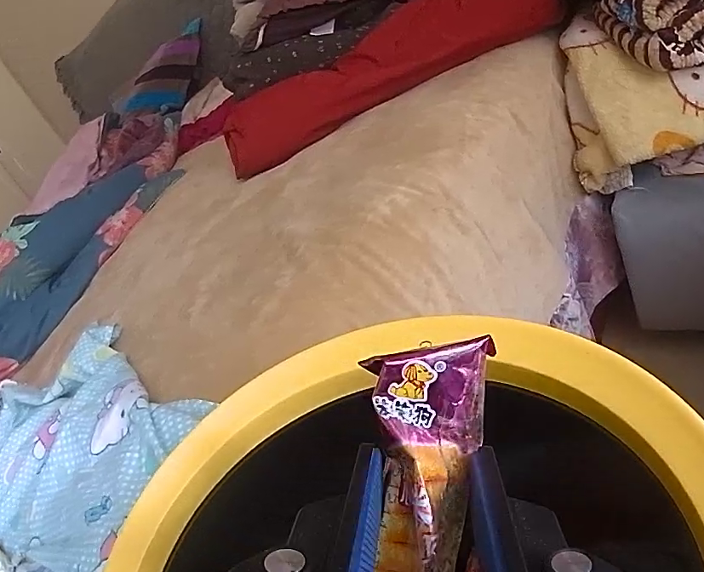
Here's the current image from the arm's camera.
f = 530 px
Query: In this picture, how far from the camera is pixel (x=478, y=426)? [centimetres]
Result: It's about 11.2 centimetres away.
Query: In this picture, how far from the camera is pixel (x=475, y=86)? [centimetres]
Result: It's about 54.7 centimetres away.
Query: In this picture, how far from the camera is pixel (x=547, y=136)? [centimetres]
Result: It's about 56.0 centimetres away.
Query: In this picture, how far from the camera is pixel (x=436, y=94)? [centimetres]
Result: It's about 56.3 centimetres away.
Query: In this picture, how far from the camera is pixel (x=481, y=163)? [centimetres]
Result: It's about 47.9 centimetres away.
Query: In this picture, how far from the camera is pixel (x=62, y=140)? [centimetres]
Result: It's about 277.4 centimetres away.
